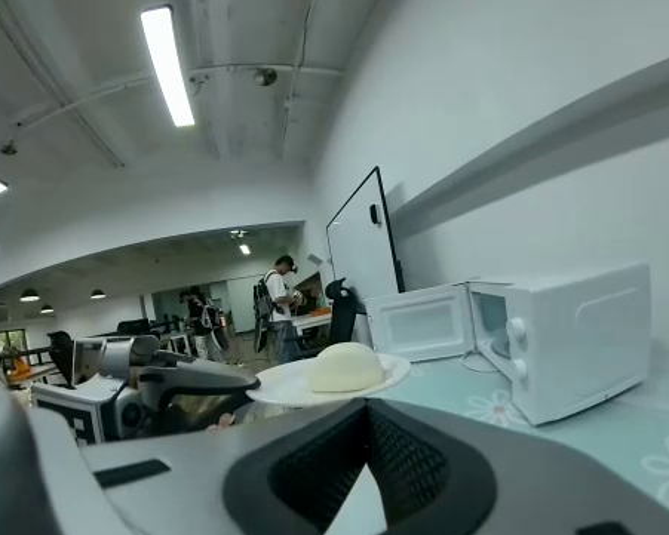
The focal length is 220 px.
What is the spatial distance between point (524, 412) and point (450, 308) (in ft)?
1.439

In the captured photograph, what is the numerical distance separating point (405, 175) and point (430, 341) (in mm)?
987

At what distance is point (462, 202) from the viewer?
1.063 metres

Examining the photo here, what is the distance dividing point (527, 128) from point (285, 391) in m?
1.009

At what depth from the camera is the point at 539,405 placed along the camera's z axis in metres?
0.245

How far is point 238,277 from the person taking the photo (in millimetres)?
5141

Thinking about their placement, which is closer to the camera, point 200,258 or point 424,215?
point 424,215

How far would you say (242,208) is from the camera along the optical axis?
10.258ft

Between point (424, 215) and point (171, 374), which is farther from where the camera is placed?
point (424, 215)

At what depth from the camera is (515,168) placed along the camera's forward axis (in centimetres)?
74.7

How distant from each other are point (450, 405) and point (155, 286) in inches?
241.33

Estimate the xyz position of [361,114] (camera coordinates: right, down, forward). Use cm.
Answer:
(19.2, -127.4, 167.6)

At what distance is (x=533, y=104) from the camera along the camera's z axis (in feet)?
1.637

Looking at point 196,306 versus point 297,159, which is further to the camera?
point 196,306

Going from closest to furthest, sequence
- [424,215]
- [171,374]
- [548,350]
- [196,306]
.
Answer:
[171,374]
[548,350]
[424,215]
[196,306]

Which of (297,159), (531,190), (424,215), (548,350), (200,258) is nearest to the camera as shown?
(548,350)

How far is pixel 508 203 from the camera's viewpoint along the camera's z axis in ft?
2.665

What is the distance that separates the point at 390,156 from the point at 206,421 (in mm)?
1569

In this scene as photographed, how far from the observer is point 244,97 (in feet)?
7.350

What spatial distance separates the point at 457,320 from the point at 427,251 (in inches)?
30.68

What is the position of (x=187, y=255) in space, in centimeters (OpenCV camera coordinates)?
(-345.2, -31.0, 490.6)

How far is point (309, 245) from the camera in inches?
130.07

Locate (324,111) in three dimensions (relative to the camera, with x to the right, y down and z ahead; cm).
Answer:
(-16.7, -190.7, 248.8)
